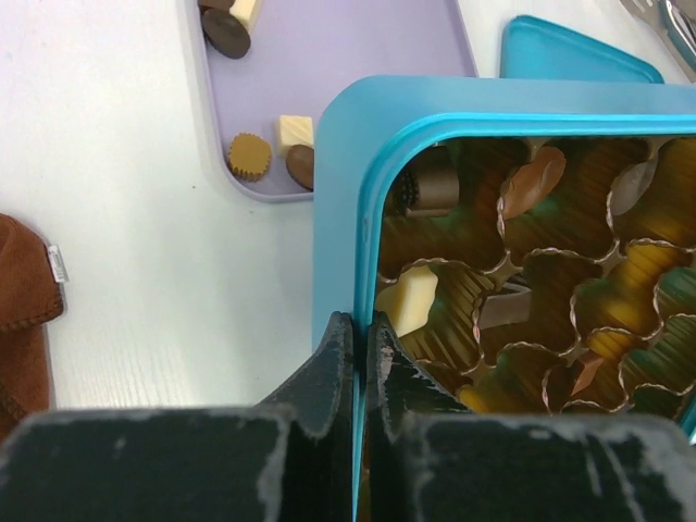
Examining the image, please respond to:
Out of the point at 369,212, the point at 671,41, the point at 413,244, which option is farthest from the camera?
the point at 671,41

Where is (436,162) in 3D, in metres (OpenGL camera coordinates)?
(0.027, 0.030, -0.141)

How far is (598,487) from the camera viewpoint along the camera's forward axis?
0.098 ft

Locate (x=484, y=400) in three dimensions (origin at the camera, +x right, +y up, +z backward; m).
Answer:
(0.058, -0.060, -0.198)

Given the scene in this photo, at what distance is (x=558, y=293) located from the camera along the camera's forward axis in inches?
7.43

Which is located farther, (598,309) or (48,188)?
(48,188)

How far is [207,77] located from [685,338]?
1.055 feet

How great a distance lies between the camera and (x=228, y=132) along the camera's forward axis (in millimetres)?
331

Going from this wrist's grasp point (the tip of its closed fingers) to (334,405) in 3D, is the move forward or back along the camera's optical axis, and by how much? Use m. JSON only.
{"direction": "back", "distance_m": 0.071}

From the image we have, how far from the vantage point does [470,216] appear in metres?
0.16

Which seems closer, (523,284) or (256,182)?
(523,284)

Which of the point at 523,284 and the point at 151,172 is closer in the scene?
the point at 523,284

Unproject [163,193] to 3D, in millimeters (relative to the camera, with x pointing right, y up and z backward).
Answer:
(-120, 44, -312)

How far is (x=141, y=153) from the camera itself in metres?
0.31

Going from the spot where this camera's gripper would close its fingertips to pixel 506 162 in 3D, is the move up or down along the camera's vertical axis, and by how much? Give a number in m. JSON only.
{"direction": "up", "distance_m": 0.052}

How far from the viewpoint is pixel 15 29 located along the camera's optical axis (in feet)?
1.02

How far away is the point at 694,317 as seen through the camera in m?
0.19

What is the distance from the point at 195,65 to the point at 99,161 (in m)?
0.10

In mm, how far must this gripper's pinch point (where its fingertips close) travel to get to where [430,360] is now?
47

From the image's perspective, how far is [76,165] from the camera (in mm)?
301

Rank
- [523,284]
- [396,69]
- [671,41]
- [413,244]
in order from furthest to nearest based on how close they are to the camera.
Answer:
1. [671,41]
2. [396,69]
3. [523,284]
4. [413,244]

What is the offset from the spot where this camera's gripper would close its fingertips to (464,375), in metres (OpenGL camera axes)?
(0.042, -0.027, -0.037)

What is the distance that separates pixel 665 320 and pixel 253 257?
9.31 inches

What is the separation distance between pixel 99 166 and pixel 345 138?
235 mm

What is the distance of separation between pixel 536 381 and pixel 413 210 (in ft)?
0.36

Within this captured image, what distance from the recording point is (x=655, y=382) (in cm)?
20.3

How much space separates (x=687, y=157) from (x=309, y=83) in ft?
0.86
